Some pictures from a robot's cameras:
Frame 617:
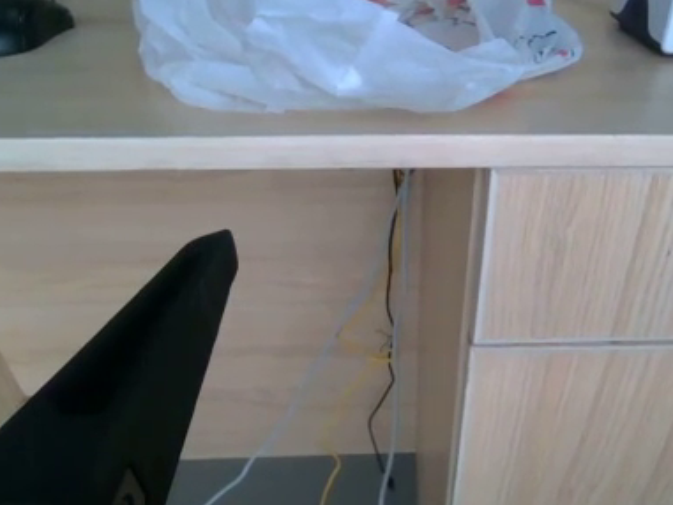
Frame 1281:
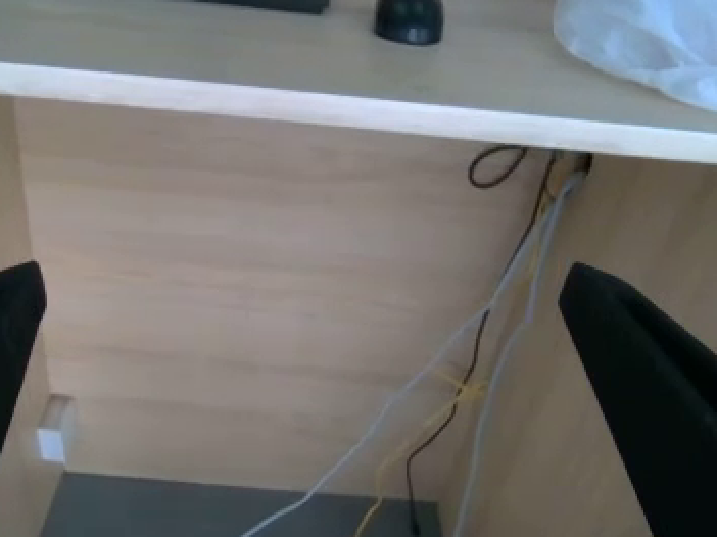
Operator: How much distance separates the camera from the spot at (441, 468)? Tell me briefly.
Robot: About 48.5 inches.
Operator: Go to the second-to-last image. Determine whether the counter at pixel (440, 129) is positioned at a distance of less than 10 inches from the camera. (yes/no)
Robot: no
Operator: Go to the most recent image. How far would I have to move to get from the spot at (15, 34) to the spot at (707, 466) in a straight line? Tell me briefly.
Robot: About 17.9 inches, straight-line.
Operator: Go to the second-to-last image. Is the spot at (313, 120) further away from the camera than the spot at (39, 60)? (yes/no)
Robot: no
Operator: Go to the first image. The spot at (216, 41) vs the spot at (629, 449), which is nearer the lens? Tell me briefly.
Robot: the spot at (216, 41)
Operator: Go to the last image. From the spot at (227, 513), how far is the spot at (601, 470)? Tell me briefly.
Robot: Straight line: 26.9 inches.
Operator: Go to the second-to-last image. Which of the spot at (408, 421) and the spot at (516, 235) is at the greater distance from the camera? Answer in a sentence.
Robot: I think the spot at (408, 421).
